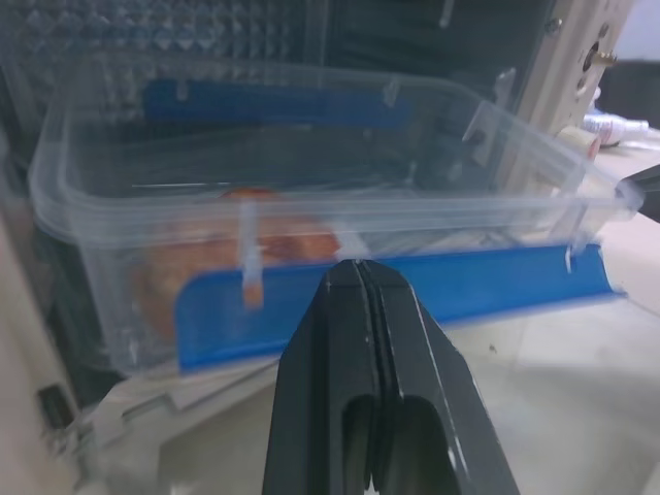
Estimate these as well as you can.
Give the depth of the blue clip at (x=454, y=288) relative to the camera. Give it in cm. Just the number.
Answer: 13.2
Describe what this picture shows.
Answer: A black gripper points towards a clear plastic container with blue side flaps and something orange-brown inside, sitting at the opening of a pale appliance or cabinet.
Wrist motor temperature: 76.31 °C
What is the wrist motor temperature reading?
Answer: 76.31 °C
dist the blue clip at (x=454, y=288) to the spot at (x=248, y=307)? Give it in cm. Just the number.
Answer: 6.8
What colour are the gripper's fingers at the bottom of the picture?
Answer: The gripper's fingers are black.
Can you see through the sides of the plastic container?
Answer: Yes, the sides of the plastic container are see-through.
